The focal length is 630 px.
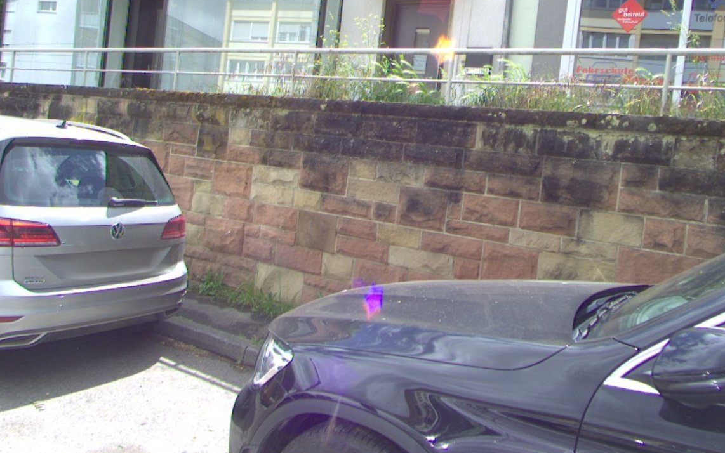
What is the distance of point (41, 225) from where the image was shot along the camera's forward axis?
3.80m

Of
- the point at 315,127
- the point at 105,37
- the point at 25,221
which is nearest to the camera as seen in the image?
the point at 25,221

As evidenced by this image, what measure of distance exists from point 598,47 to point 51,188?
3.64m

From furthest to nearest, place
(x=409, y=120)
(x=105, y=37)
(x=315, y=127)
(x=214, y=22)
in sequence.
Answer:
(x=105, y=37) > (x=214, y=22) > (x=315, y=127) > (x=409, y=120)

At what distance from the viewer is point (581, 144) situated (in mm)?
4139

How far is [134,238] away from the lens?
4247 mm

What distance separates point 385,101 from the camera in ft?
16.0

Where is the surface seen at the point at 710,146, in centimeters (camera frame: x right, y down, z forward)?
(213, -47, 374)

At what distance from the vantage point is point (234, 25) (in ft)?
34.6

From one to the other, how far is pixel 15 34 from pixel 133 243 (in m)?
11.7

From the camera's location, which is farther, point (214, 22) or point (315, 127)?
point (214, 22)

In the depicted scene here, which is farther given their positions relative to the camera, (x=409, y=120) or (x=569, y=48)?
(x=409, y=120)

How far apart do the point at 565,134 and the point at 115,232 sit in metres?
3.02

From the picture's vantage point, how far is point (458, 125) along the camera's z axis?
4.60 meters

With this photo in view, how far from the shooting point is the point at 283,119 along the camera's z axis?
549cm

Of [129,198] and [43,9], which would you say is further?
[43,9]

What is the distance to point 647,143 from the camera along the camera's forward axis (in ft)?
12.8

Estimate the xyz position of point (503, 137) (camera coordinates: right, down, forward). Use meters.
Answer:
(1.01, -0.61, 4.40)

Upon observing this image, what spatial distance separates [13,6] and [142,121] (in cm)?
930

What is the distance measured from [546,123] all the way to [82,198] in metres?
3.08

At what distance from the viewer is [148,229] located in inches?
170

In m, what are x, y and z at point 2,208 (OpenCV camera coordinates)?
(-2.05, -0.11, 3.64)

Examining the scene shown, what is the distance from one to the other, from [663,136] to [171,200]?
10.9 feet
